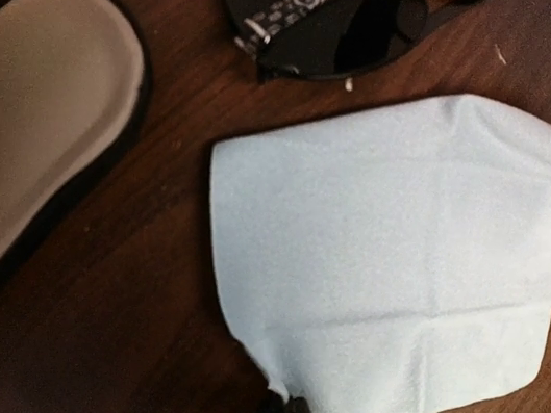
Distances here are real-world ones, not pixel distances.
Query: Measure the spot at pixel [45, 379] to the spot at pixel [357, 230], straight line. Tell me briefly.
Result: I'd say 10.1 cm.
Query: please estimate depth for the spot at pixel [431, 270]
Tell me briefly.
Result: 9.9 cm or so.
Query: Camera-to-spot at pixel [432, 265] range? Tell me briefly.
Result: Its depth is about 9.9 cm.
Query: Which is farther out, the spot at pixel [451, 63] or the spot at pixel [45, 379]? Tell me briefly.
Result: The spot at pixel [451, 63] lies farther out.
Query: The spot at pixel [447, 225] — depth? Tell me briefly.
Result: Its depth is about 9.9 cm.
